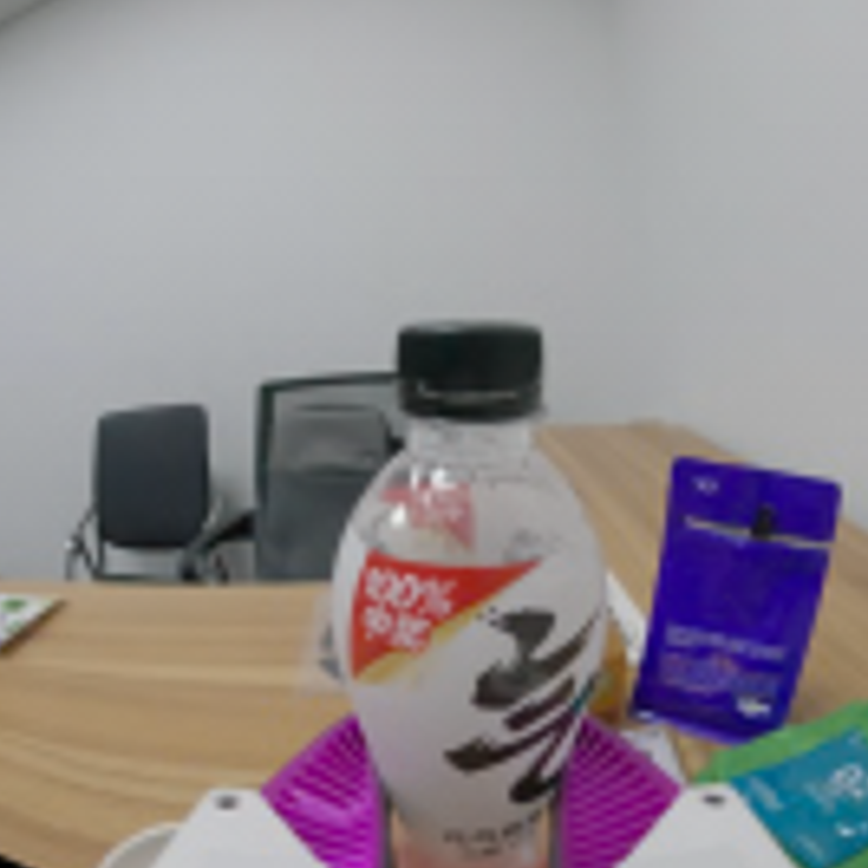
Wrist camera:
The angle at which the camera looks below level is 13°.
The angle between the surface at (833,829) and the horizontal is 3°.
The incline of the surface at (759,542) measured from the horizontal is 81°.
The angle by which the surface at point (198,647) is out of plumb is 90°.
